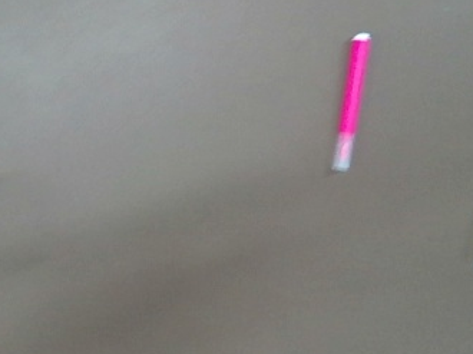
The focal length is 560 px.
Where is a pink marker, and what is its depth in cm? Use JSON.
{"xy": [361, 43], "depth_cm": 53.2}
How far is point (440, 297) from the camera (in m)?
0.573
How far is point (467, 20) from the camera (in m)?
0.544
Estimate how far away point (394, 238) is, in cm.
56.1
